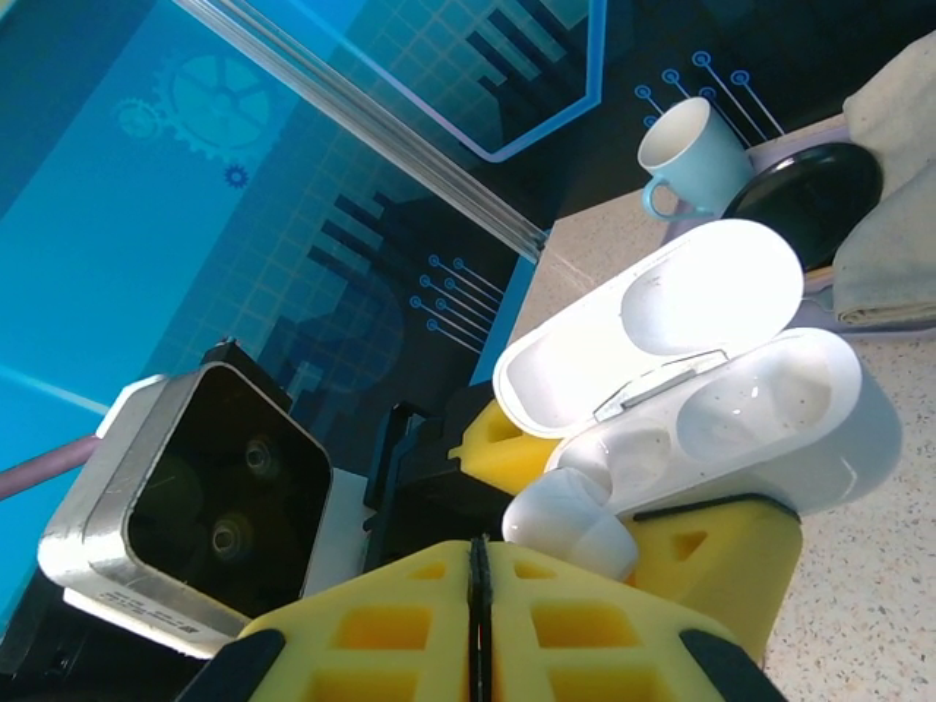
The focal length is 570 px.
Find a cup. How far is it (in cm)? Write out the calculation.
Position in the image: (691, 152)
Edges: (644, 202), (731, 132)
Size in pixels = sqrt((731 - 644)**2 + (202 - 132)**2) = 112 px
Actual size ~ 10.5 cm
Distance from the camera = focal length * actual size / size in pixels = 570 * 10.5 / 112 = 53.4 cm
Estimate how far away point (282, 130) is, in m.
0.773
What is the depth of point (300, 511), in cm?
12.0
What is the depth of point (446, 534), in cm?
14.9
